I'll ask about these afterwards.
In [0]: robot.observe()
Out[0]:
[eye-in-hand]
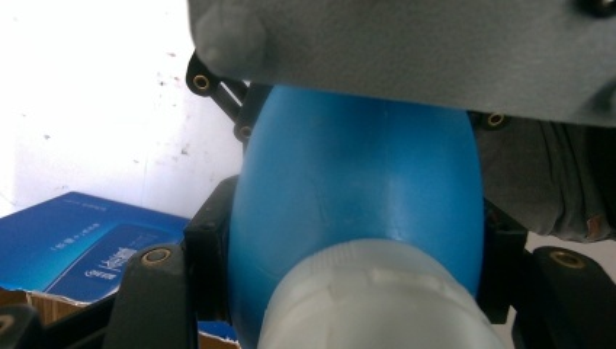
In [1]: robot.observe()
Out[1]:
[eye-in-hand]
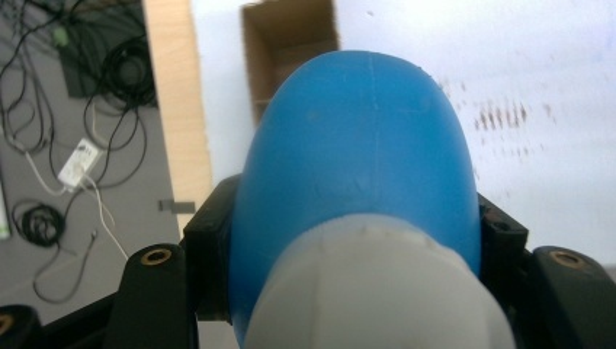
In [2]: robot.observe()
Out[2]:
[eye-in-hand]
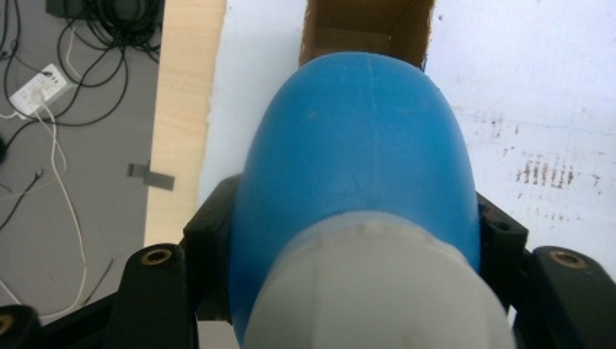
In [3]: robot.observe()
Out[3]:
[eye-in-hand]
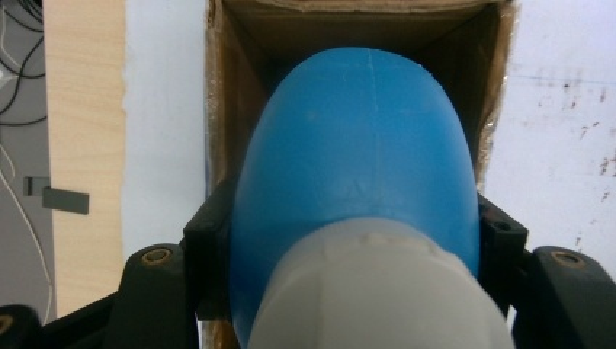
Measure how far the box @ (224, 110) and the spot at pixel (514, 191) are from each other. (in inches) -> 11 in.
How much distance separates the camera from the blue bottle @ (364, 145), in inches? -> 3 in.
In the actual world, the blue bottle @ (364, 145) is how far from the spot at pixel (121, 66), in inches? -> 12 in.
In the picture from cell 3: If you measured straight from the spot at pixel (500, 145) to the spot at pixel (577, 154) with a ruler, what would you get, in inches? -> 3 in.
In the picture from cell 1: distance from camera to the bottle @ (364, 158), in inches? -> 3 in.
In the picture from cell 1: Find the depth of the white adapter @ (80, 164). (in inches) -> 51 in.
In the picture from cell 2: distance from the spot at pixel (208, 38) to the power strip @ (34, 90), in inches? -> 44 in.
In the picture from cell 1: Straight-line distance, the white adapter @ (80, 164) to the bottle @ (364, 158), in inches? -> 61 in.
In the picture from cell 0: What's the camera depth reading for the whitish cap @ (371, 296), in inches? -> 2 in.
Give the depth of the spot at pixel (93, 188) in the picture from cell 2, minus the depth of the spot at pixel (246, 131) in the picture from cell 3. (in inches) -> 40 in.
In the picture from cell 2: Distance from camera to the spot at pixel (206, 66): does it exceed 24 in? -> No.
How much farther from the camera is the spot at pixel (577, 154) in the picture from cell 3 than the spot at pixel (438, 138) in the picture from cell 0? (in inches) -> 8 in.
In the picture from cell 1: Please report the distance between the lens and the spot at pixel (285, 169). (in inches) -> 3 in.
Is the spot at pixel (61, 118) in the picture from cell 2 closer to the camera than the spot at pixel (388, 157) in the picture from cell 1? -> No.
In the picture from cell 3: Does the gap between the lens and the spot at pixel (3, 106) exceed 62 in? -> No.
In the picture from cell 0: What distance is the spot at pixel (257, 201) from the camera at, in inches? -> 3 in.
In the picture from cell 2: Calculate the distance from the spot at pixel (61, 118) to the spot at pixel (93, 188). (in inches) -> 11 in.
